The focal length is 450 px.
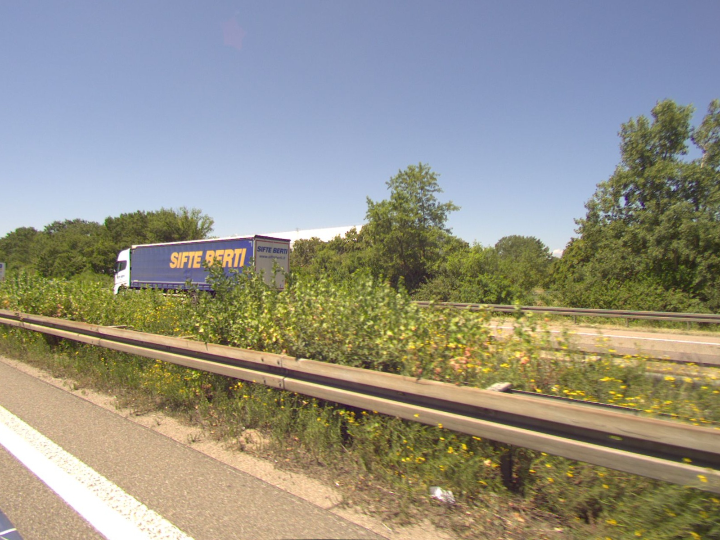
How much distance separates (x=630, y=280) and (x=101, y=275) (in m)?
68.5

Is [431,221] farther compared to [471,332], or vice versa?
[431,221]

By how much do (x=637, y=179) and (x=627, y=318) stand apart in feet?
22.4

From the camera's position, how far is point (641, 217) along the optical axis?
24730 millimetres

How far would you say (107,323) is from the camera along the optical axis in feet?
24.2

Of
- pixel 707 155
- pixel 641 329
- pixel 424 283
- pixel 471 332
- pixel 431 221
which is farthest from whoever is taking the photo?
pixel 431 221

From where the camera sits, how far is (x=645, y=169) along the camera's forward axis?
22888mm

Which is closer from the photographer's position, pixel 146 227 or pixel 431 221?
pixel 431 221

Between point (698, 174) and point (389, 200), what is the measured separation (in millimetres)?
15577

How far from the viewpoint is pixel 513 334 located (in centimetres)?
371

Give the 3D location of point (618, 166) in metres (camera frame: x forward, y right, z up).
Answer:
(23.96, 13.11, 5.13)

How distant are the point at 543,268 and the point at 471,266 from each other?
12.8 feet

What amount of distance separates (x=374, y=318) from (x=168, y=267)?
1041 inches

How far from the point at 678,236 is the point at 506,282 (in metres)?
7.72

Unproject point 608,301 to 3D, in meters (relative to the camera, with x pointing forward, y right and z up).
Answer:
(22.05, 11.61, -1.43)

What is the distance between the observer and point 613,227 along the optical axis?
23571 millimetres

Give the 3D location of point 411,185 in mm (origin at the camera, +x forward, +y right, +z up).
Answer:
(31796, 3578, 5737)

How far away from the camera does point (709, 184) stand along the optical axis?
855 inches

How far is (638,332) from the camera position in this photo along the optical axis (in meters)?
18.0

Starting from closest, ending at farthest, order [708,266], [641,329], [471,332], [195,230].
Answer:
[471,332]
[641,329]
[708,266]
[195,230]

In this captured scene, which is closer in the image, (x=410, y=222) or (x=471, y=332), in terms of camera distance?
(x=471, y=332)

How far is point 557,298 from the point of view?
2480 centimetres

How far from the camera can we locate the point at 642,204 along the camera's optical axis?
24.9 m
